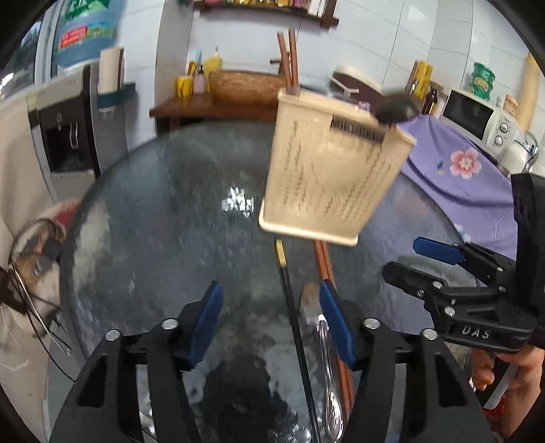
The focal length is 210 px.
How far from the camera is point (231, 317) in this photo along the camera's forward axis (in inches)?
6.79

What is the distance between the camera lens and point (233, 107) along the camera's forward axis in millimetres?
703

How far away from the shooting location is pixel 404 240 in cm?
29.7

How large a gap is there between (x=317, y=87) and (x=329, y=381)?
101.6cm

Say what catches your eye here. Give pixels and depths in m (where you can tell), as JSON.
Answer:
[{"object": "black chopstick", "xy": [294, 317], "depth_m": 0.182}, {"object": "clear spoon", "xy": [327, 358]}, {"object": "beige holder", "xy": [327, 177], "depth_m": 0.199}]

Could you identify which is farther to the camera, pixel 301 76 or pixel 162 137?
pixel 301 76

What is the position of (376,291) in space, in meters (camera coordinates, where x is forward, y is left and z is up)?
(0.217, -0.123, -0.073)

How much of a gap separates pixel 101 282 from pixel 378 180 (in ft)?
1.021

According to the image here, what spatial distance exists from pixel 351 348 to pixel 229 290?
5.75 inches

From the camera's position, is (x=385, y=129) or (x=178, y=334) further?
(x=385, y=129)

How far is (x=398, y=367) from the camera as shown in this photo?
14.9 cm

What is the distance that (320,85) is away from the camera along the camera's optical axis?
3.276 ft

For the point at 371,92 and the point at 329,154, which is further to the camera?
the point at 371,92

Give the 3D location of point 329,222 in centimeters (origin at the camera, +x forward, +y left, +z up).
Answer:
(24.3, -6.9, 0.8)

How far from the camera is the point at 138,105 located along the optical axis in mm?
649

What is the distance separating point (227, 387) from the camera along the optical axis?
4.99 inches

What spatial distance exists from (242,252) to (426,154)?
951mm

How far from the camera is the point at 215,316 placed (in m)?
0.096
